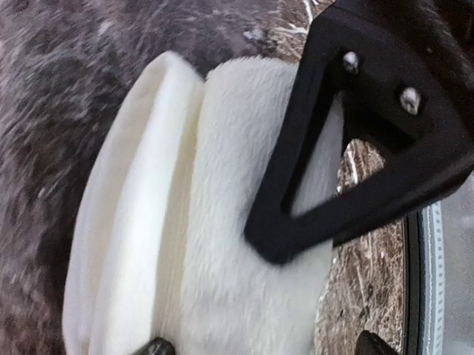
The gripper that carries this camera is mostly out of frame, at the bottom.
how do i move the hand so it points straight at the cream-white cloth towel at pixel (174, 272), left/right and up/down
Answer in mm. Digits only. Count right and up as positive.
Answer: (-28, 35)
